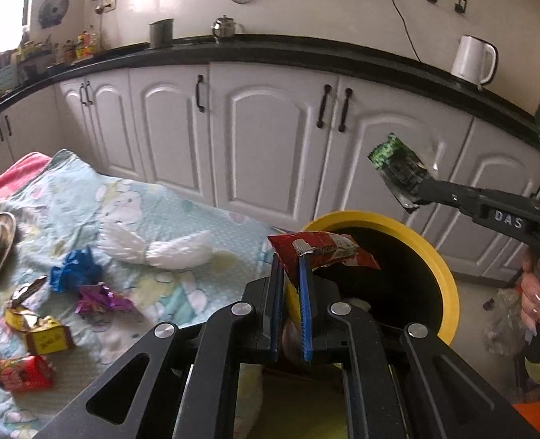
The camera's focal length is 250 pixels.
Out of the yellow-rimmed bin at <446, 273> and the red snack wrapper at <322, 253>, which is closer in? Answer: the red snack wrapper
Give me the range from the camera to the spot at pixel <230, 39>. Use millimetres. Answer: Close to 938 mm.
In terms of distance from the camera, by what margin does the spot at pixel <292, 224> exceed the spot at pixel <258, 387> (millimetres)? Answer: That's about 735 mm.
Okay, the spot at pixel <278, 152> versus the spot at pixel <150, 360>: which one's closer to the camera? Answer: The spot at pixel <150, 360>, by the look of it.
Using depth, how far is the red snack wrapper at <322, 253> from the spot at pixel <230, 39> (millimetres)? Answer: About 1208 mm apart.
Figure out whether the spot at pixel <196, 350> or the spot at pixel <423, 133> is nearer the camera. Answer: The spot at pixel <196, 350> sits closer.
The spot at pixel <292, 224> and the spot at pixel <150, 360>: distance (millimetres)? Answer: Best guess: 884 mm.
